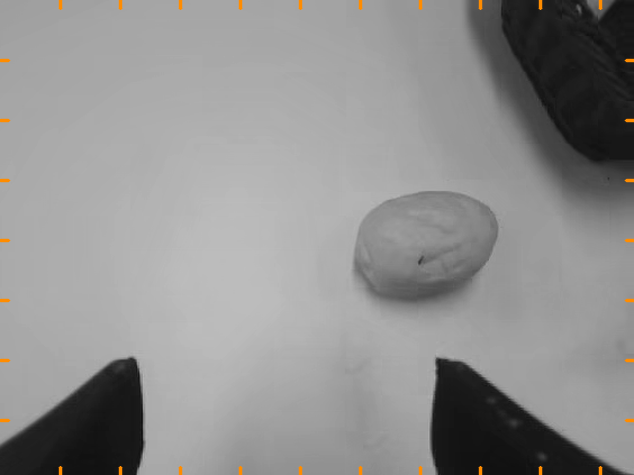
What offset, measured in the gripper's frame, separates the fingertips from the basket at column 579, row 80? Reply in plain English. For the jaws to reach the basket at column 579, row 80, they need to travel 17.2 cm right, 5.4 cm up and 23.9 cm forward.
